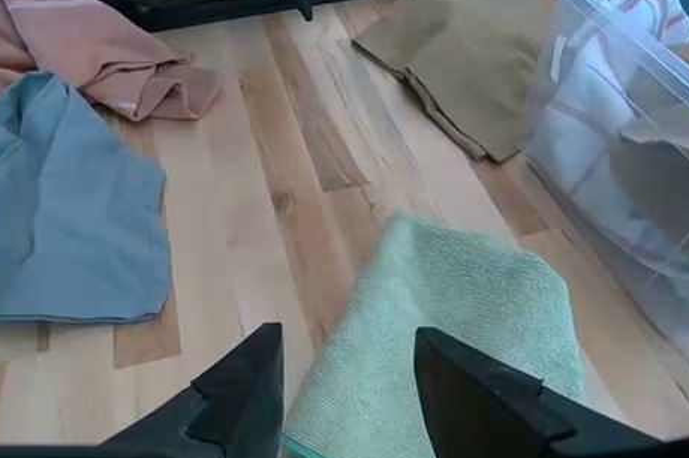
How far forward is the light green towel @ column 459, row 283, measured from the fingertips along where the gripper points (centimeters)? Roughly is fine. Number only.
Answer: 19
With 19cm more along my pointing direction, would I still be short of the grey towel @ column 30, row 193? Yes or no?
Answer: Yes
